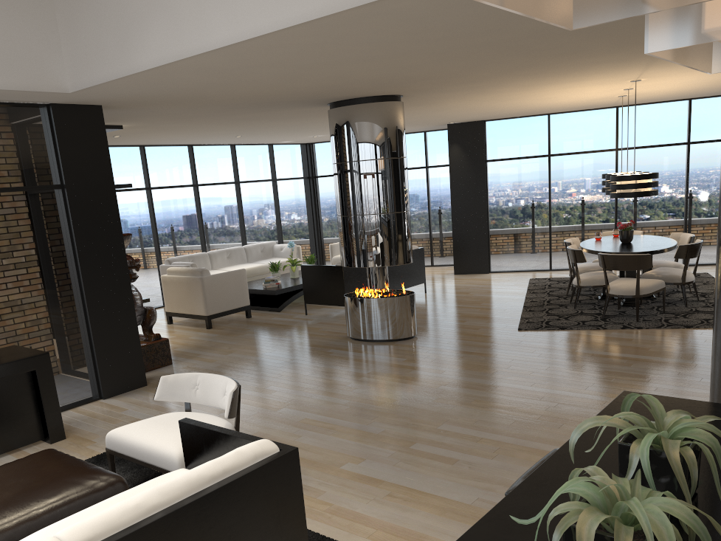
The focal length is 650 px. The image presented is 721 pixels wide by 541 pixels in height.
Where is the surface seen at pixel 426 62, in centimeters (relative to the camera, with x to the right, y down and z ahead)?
(52, -165, 541)

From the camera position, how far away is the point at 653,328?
7.25 m

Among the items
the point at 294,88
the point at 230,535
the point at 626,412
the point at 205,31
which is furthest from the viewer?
the point at 294,88

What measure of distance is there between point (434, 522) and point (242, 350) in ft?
15.4

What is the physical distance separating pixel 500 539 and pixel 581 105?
10.3m

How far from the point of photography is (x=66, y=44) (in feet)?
17.5

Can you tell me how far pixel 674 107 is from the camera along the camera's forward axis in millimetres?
11041

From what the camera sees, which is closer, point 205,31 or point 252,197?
point 205,31

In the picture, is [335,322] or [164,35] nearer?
[164,35]

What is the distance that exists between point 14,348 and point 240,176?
787cm

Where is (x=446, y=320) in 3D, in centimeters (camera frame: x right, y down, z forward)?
(112, 66, 851)

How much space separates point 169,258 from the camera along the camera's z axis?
36.8ft

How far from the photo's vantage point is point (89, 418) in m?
5.70

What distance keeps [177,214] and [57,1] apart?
6.54m

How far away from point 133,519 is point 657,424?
1737 millimetres

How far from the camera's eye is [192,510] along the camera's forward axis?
7.71 ft

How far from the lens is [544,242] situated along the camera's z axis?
1195cm

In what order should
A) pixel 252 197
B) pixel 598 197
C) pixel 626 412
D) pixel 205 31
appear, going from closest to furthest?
pixel 626 412 < pixel 205 31 < pixel 598 197 < pixel 252 197

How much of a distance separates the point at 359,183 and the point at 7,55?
358 cm

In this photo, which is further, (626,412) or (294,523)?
(294,523)

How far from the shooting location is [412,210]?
45.2ft

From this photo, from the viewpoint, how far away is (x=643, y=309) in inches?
321

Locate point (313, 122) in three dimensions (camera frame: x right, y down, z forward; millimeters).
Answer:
(-678, -2109, 9600)
